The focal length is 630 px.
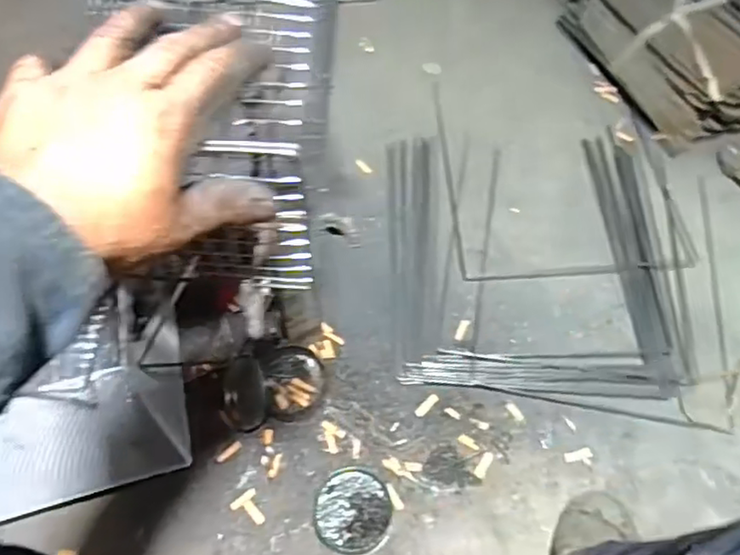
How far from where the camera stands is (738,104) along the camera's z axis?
38.48 inches

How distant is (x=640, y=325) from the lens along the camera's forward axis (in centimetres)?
91.6

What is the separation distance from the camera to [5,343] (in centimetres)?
20.9

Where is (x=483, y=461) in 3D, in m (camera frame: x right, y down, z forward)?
(0.146, 0.236, 0.814)

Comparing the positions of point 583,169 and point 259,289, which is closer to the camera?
point 259,289

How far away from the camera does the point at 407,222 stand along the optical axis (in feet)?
3.312

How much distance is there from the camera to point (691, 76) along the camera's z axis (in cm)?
95.8

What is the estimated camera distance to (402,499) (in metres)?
0.802

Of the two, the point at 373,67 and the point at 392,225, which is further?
the point at 373,67

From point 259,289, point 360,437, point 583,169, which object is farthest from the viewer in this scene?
point 583,169

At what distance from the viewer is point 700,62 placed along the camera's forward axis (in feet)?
3.083

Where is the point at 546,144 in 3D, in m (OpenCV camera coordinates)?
(0.299, -0.227, 1.063)

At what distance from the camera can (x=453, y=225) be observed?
99.6 centimetres

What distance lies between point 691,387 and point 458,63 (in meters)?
0.674

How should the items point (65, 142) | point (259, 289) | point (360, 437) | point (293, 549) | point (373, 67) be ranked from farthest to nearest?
point (373, 67) → point (360, 437) → point (293, 549) → point (259, 289) → point (65, 142)

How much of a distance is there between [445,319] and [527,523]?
29.2 cm

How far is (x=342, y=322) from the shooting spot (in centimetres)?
91.6

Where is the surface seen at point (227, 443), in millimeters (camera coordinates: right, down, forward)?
(-186, 217, 821)

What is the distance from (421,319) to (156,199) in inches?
27.35

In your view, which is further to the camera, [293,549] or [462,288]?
[462,288]

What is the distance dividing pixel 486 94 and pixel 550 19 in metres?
0.214

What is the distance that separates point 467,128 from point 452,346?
0.406 m

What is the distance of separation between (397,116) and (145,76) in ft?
2.928
